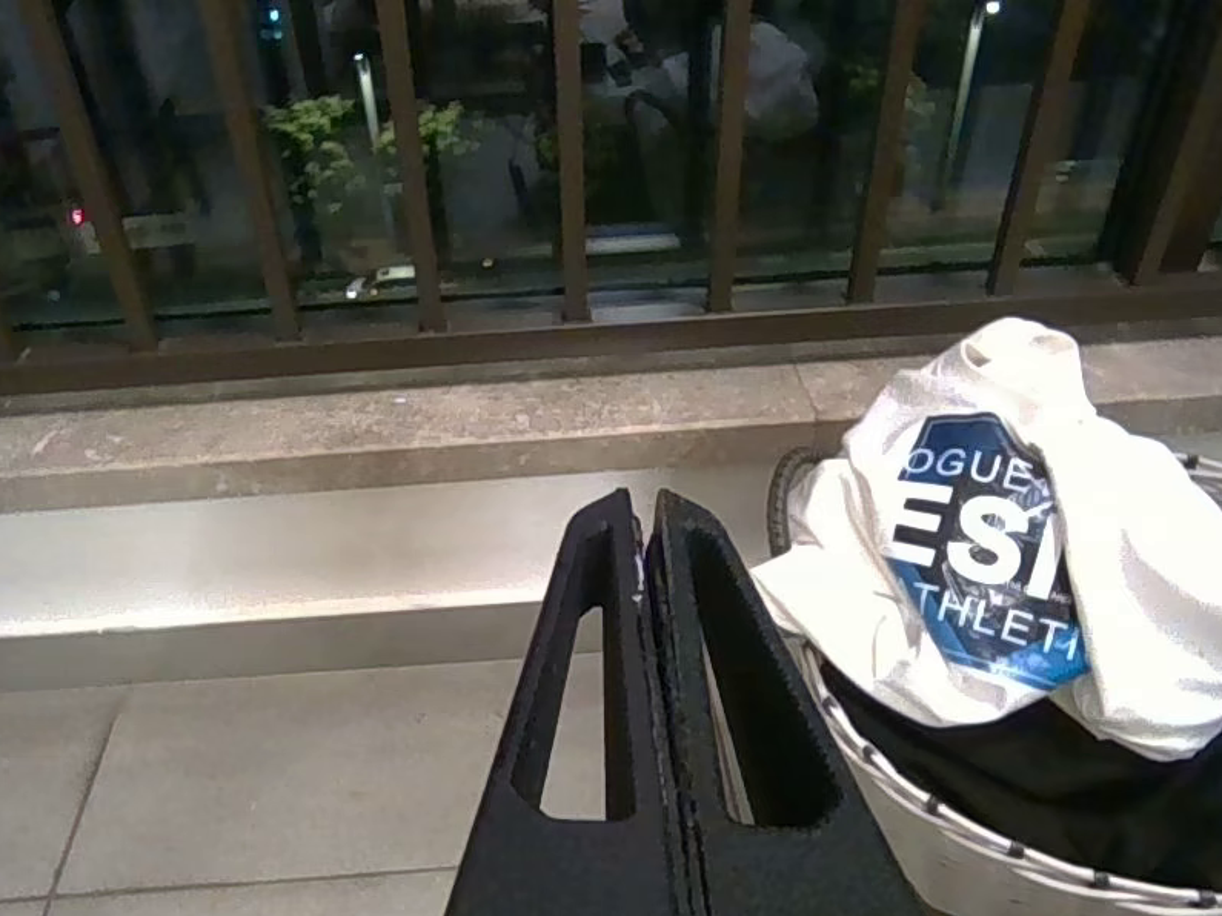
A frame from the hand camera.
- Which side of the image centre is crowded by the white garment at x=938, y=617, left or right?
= right
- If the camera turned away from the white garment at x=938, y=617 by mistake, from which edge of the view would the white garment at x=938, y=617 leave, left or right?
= right
